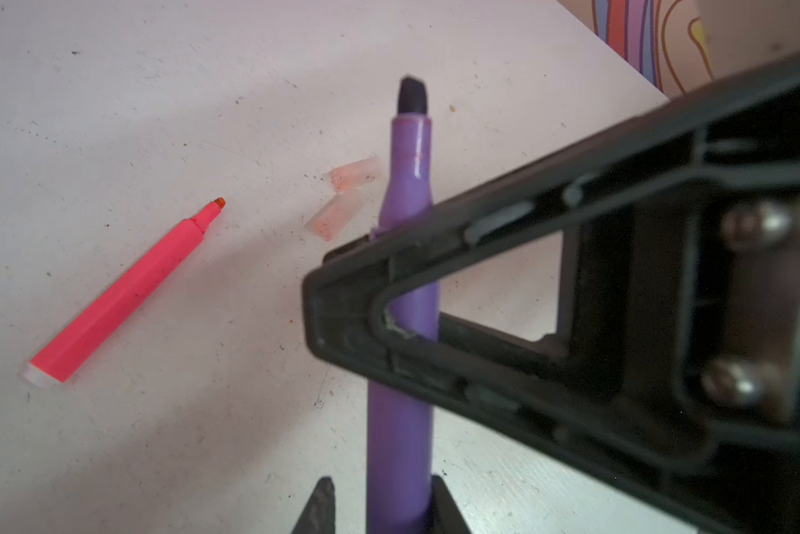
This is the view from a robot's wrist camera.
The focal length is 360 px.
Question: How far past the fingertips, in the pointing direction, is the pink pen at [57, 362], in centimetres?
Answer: approximately 7.0cm

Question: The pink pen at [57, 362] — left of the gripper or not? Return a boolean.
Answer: true

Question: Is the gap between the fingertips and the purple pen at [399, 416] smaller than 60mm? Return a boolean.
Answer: true

